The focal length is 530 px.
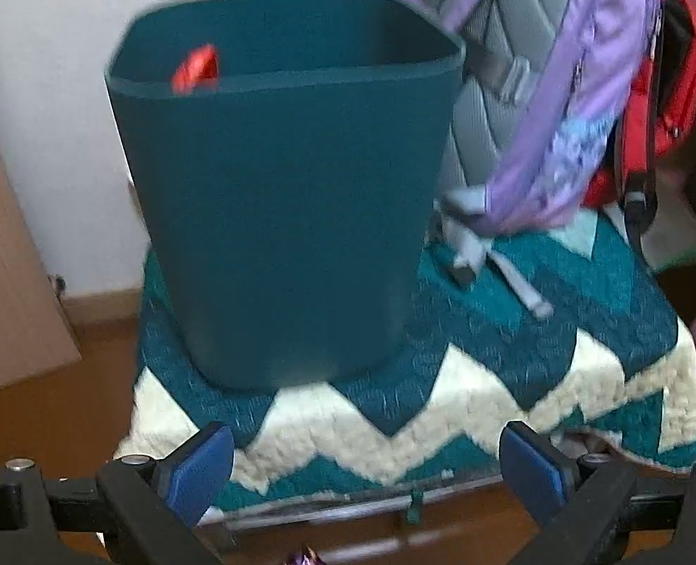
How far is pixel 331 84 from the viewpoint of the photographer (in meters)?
0.257

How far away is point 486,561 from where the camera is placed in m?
0.705

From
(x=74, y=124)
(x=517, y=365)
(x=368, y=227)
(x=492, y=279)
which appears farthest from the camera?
(x=74, y=124)

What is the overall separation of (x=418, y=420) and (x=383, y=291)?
0.497 ft

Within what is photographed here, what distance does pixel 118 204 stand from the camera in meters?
0.833

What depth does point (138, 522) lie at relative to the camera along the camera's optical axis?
7.0cm

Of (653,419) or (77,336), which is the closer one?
(653,419)

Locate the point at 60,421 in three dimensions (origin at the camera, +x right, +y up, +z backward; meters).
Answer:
(-0.526, -0.248, -0.841)

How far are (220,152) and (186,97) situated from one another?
0.125 ft

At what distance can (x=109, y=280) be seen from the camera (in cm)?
94.3

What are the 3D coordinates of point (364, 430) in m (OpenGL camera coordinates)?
(0.014, -0.135, -0.472)

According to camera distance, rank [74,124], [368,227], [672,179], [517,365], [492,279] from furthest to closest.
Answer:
[672,179], [74,124], [492,279], [517,365], [368,227]

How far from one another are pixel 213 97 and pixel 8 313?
0.768m

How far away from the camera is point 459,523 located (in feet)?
2.463

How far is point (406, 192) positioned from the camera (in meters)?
0.333

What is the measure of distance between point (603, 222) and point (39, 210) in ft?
2.898

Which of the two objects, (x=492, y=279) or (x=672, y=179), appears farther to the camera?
(x=672, y=179)

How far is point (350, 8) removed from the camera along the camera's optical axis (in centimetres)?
42.8

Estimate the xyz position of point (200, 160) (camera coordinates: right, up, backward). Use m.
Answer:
(-0.080, 0.066, -0.274)

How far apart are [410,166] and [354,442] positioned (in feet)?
0.908

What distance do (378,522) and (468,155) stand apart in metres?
0.550

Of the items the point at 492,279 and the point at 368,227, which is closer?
the point at 368,227

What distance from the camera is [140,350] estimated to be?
490 millimetres
